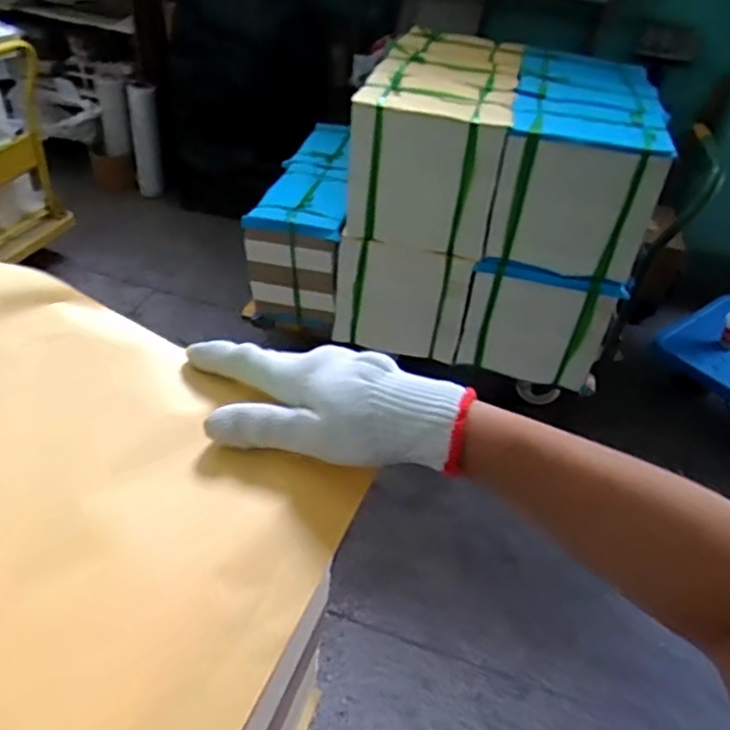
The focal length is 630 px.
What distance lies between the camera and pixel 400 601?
1528mm

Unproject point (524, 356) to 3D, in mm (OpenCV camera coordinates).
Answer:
(459, -25, 1817)

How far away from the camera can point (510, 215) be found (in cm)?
159.0

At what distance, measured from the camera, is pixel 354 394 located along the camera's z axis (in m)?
0.348

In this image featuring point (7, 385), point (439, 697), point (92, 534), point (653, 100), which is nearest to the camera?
point (92, 534)

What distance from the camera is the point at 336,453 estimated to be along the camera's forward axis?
13.64 inches

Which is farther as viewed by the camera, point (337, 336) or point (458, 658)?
point (337, 336)

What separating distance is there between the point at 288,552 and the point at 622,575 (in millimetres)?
190

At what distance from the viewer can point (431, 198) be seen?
1.622 meters

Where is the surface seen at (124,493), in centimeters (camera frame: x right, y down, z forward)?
(-12.2, 6.5, 32.6)

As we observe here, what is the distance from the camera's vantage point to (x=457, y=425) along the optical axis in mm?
335

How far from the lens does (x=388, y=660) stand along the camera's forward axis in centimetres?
146.6

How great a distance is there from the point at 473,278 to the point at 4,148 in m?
1.676

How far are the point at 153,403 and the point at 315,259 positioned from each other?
1.438m

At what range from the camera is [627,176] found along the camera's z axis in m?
1.497

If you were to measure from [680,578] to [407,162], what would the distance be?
55.33 inches

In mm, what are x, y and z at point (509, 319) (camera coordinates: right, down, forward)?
(399, -127, 1744)

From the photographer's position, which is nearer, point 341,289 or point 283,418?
point 283,418

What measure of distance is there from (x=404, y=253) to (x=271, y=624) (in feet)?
5.029

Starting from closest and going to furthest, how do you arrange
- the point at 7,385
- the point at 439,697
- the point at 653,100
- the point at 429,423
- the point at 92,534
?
the point at 92,534 < the point at 429,423 < the point at 7,385 < the point at 439,697 < the point at 653,100

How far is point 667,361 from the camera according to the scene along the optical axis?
2.234 metres

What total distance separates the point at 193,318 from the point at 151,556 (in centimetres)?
227.6

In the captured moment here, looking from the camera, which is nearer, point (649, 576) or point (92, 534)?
point (92, 534)
